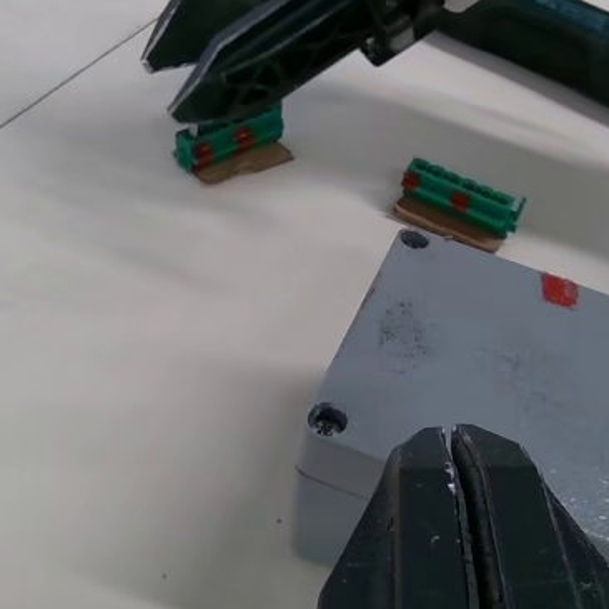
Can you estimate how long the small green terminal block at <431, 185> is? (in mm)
Approximately 47 millimetres.
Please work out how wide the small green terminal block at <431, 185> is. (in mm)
The small green terminal block at <431, 185>: about 15 millimetres.
